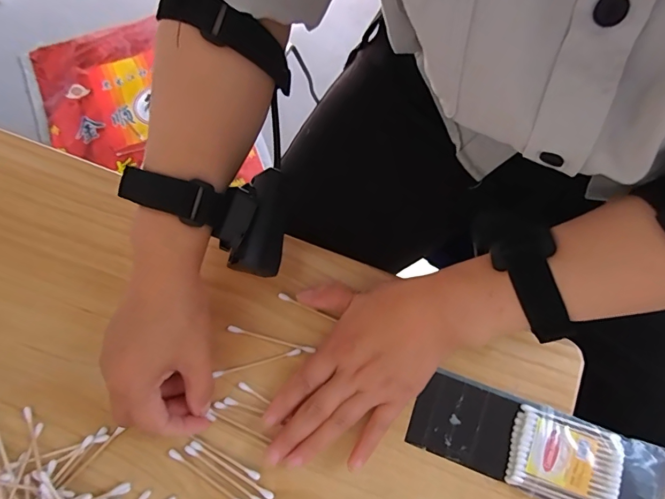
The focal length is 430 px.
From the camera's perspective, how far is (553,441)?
0.295 metres

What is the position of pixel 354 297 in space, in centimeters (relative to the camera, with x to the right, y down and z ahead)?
(1.7, 3.6, 31.1)

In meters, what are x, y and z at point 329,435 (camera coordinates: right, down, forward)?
(-0.002, 0.131, 0.292)

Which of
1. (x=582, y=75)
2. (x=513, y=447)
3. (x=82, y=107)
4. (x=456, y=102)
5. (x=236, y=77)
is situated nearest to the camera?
(x=582, y=75)

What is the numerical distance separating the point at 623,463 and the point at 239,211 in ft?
1.039

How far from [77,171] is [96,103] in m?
0.775

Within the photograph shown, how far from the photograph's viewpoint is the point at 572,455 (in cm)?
29.1

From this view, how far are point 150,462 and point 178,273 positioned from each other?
152 millimetres

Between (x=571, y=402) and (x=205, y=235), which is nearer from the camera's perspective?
(x=205, y=235)

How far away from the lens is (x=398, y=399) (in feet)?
0.960

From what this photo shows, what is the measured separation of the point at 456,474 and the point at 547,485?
6.3 centimetres

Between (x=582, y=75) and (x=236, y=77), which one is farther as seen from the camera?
(x=236, y=77)

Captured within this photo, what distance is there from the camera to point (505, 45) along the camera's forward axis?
19.0 centimetres

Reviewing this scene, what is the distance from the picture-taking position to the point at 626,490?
0.281 m

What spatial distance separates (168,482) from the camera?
0.989ft

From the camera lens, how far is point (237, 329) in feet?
1.100

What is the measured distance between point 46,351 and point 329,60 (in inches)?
18.99

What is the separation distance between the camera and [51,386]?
329mm

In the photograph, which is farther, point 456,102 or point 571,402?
point 571,402

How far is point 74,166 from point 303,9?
0.851ft

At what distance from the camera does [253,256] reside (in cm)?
28.0

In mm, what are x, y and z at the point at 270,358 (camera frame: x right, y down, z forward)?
(-48, 85, 329)

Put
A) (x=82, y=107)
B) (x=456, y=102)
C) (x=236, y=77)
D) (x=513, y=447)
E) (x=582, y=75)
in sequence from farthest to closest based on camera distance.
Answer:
(x=82, y=107)
(x=513, y=447)
(x=236, y=77)
(x=456, y=102)
(x=582, y=75)
